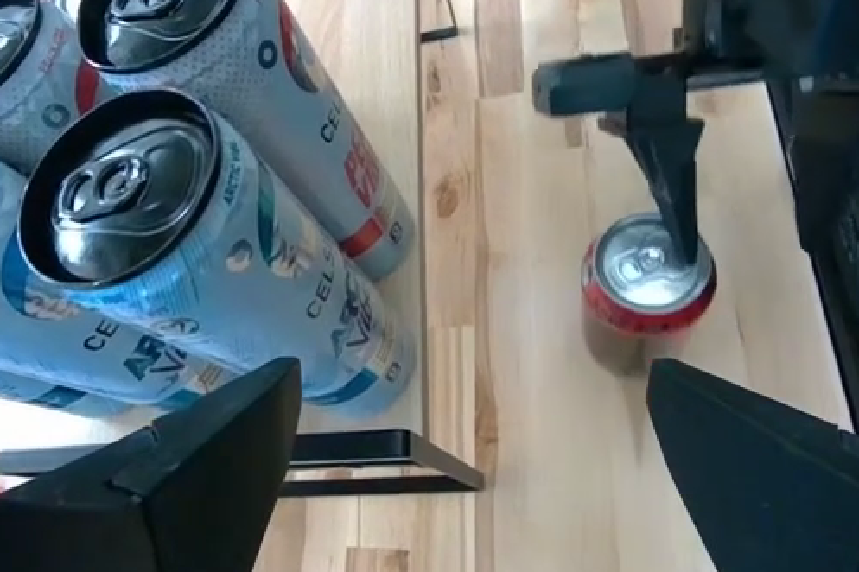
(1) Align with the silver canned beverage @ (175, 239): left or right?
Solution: left
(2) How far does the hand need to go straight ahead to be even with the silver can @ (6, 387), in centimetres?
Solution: 10.4 centimetres
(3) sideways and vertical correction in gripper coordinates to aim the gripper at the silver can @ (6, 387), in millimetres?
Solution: left 186 millimetres and down 62 millimetres
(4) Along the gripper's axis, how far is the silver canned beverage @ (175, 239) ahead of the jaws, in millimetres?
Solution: 18 millimetres
